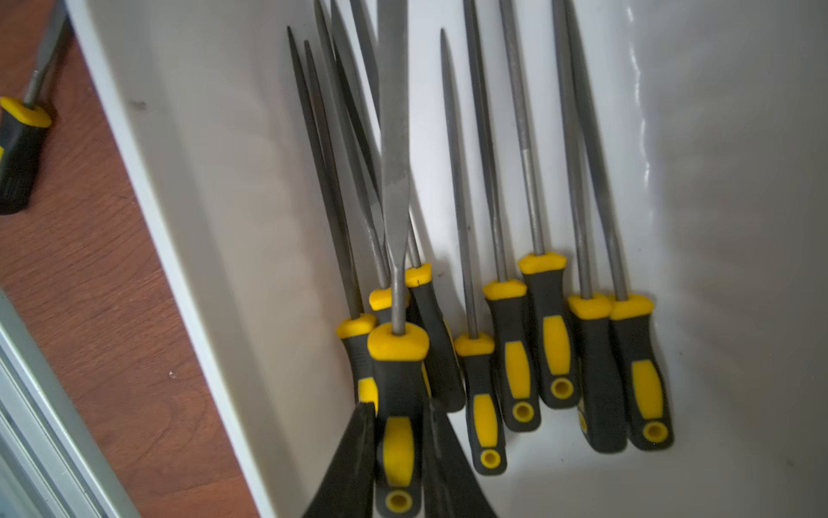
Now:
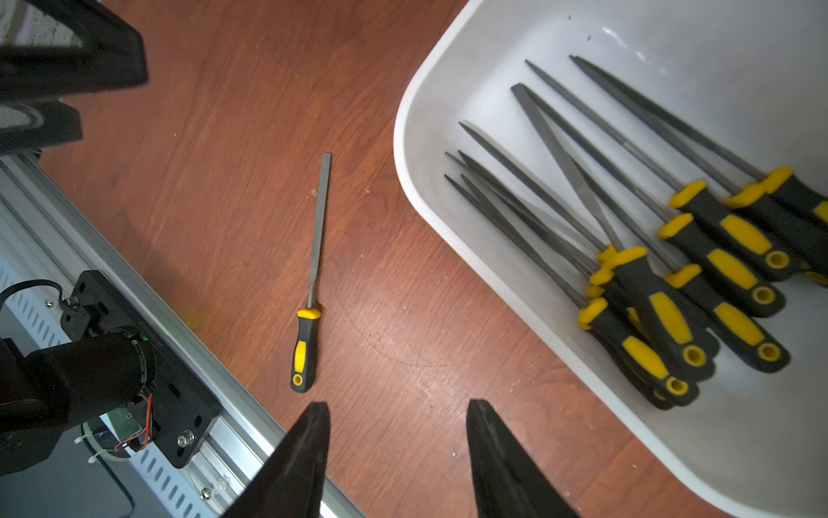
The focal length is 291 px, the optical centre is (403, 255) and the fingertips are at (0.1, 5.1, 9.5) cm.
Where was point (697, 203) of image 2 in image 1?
[541, 281]
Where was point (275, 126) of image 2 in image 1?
out of view
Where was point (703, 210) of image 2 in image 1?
[540, 292]
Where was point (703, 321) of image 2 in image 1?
[454, 400]
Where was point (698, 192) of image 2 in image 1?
[552, 268]
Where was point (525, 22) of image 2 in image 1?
out of view
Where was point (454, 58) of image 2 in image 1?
out of view
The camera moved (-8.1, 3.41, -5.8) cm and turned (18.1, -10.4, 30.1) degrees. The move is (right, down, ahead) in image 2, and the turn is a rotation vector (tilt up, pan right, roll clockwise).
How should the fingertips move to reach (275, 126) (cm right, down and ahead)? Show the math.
In image 1: out of view, so can't triangulate
Depth by eye ≈ 23.4 cm
Right of the camera ≈ -10.2 cm
Down from the camera ≈ -9.7 cm
Offset = (right, down, depth) - fingertips = (-10.2, -9.7, 23.4) - (0.1, 5.1, 9.5) = (-10.3, -14.8, 13.9) cm
Between the fingers? no
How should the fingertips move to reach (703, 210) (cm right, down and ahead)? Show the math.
In image 1: (540, 292)
Lens distortion: small
Without the rotation = (540, 292) rotated by (-18.1, 10.4, -30.1) degrees = (646, 292)
Shift in y = 292 - 210 = 82 px
Pixels from centre = 292 - 255 = 37 px
Depth = (focal length · move down - pixels from centre · move ahead) / shift = (291 · 3.41 - 37 · (-5.8)) / 82 = (992.31 - (-214.6)) / 82 = 1206.91 / 82 = 14.7 cm
Right of the camera ≈ 15.3 cm
Down from the camera ≈ -2.2 cm
Offset = (right, down, depth) - fingertips = (15.3, -2.2, 14.7) - (0.1, 5.1, 9.5) = (15.2, -7.3, 5.2) cm
Between the fingers? no
